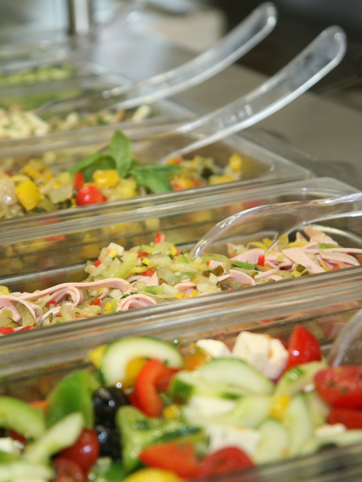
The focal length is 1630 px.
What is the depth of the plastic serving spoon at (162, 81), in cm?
141.8
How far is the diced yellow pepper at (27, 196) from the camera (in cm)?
102.3
